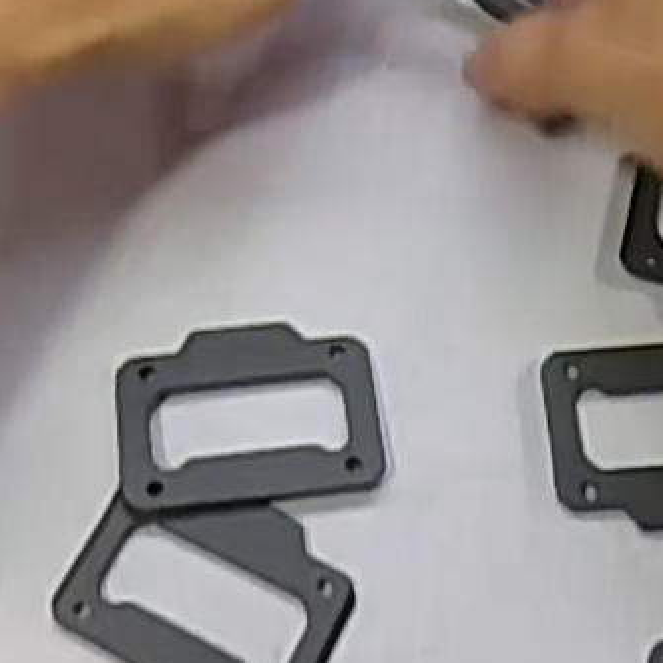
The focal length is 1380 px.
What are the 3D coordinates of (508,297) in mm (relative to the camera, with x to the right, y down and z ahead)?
(37, -7, 290)

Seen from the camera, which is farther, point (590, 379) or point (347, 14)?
point (347, 14)

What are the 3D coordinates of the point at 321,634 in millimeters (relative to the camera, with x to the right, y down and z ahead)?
(-2, 57, 265)

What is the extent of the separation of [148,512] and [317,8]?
126 mm

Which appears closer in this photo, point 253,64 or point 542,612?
point 542,612

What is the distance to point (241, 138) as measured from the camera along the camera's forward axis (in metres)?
0.308

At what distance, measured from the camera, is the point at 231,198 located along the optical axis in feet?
0.987

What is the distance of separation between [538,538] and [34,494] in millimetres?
99

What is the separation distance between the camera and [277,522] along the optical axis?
273mm

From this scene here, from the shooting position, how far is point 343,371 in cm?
28.4

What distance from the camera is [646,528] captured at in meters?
0.274

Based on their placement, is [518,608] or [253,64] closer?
[518,608]

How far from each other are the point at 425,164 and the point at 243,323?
5.4 cm

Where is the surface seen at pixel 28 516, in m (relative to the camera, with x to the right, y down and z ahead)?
(-0.059, 0.036, 0.273)

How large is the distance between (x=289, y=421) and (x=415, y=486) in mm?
28

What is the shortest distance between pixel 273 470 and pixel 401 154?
0.077 meters

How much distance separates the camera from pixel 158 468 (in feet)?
0.893

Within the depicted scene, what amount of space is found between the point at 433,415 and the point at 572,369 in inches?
1.19

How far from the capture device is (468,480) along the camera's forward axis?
0.911ft

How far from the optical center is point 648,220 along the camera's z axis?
0.964 feet

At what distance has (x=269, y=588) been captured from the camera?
268 millimetres
